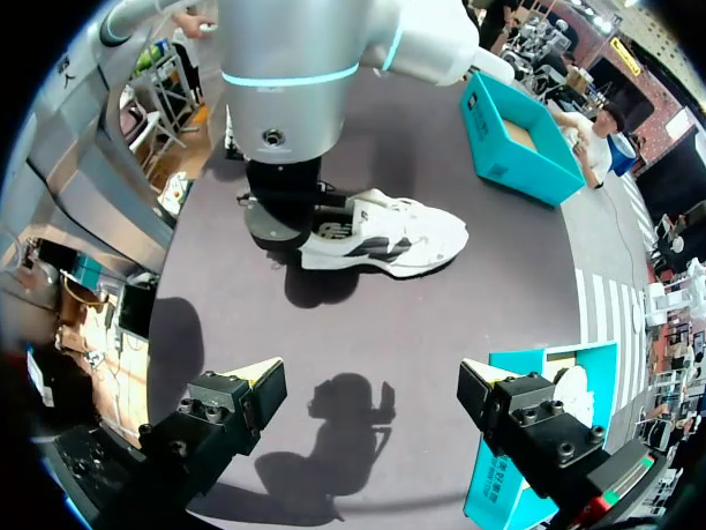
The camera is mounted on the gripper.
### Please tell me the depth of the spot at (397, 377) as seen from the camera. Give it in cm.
35.5 cm

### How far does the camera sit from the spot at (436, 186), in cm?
48.3 cm

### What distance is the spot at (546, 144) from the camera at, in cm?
53.5 cm

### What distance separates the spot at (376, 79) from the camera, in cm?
62.1 cm

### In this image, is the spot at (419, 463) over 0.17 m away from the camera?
yes

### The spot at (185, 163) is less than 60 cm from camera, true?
no

